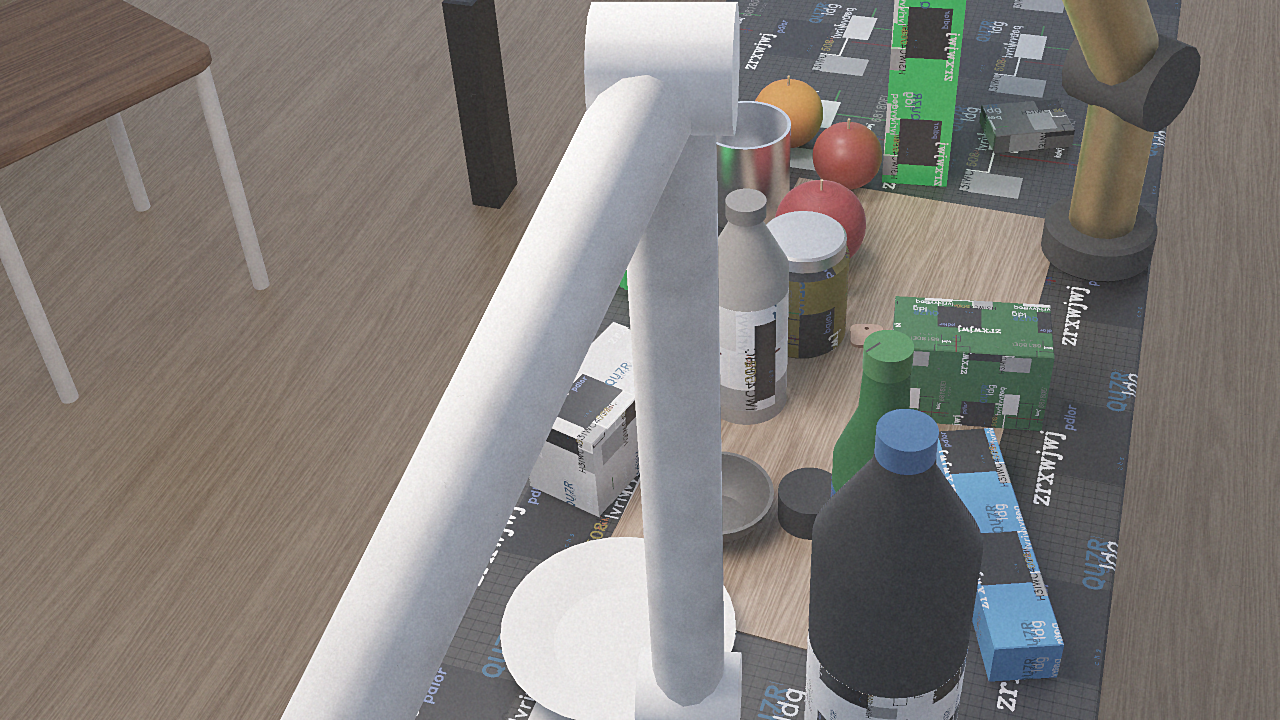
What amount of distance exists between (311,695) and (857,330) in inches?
32.60

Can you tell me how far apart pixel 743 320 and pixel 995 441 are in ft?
0.683

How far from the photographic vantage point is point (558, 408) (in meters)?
0.521

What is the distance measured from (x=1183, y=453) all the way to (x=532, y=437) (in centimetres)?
181.4

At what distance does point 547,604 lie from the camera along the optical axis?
39.91 inches

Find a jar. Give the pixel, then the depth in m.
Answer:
(814, 281), 1.152 m

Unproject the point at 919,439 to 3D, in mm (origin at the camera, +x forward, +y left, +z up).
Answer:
(695, -135, -38)

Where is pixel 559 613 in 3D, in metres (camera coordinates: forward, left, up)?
(1.013, 0.057, -0.178)

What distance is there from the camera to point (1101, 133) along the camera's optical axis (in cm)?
119.9

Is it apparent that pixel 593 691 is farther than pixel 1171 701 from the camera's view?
No

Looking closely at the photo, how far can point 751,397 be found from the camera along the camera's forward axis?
113.6 centimetres

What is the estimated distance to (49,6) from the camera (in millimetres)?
2379

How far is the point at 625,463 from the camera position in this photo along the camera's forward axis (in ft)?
3.589

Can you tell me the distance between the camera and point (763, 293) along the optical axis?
3.510 ft

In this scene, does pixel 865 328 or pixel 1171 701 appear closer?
pixel 865 328

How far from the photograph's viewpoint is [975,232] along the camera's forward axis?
4.375 ft

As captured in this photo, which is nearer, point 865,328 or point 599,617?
point 599,617

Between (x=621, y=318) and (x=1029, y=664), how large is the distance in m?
0.482
